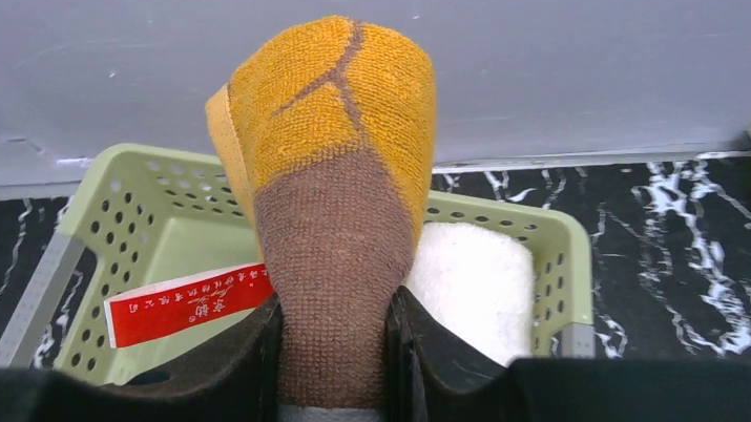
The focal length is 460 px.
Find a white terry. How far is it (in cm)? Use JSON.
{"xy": [471, 278], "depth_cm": 26.8}
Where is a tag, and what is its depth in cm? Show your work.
Pixel: (152, 311)
Edges: (181, 278), (194, 326)
Apparent size = √((194 − 181)² + (326 − 278)²) = 50 px
Physical size ≈ 1.4 cm
Depth = focal length × physical size ÷ apparent size = 460 × 1.4 ÷ 50 = 12.9 cm
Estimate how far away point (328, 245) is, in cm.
11.3
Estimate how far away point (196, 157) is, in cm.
27.5
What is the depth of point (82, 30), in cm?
26.0
